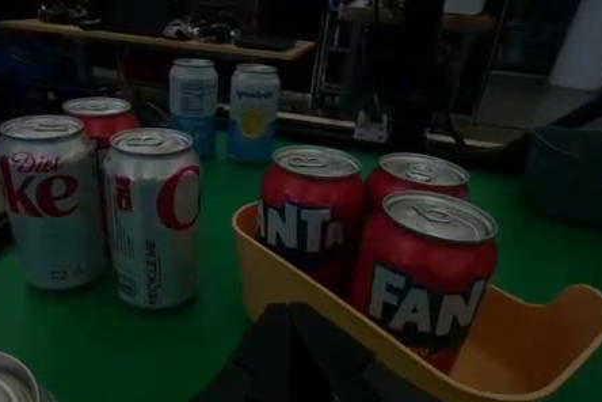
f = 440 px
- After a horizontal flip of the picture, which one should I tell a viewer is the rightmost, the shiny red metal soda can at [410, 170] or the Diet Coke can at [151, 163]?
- the Diet Coke can
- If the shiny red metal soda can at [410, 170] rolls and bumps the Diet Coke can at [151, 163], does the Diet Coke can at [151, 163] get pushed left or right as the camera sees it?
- left
